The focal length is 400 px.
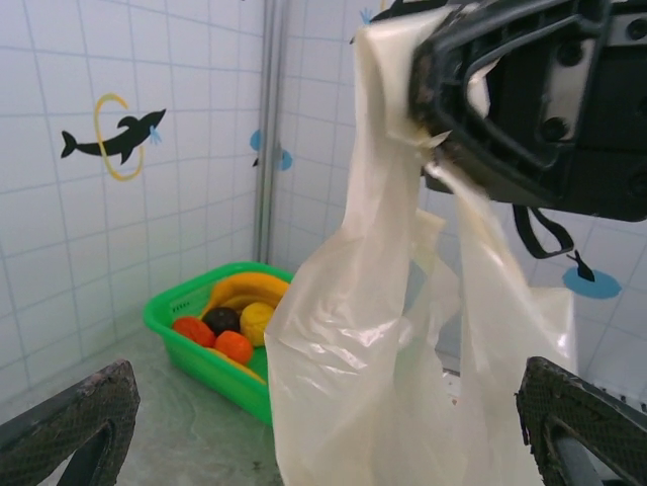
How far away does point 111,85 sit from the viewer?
56.2 centimetres

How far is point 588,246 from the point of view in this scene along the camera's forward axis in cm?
64.8

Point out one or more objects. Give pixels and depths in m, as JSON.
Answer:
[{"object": "green basket", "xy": [172, 303], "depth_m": 0.647}]

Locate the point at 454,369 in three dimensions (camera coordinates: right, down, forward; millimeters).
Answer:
(234, 220, 700)

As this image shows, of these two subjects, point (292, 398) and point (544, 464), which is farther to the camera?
point (292, 398)

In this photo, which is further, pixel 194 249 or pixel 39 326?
pixel 194 249

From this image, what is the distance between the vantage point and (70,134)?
0.53 metres

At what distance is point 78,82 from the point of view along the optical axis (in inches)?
20.61

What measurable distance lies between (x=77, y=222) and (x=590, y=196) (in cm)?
63.4

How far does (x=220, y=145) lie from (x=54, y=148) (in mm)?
312

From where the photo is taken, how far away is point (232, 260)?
919 millimetres

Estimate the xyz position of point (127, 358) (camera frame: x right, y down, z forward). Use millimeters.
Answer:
(-314, 184, 635)

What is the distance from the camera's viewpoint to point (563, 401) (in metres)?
0.08

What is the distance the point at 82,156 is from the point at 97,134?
0.128ft

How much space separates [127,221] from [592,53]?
2.195ft

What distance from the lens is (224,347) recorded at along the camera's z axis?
606 mm

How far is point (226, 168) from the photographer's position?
81.4 cm

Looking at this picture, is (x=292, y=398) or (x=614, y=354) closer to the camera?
(x=292, y=398)
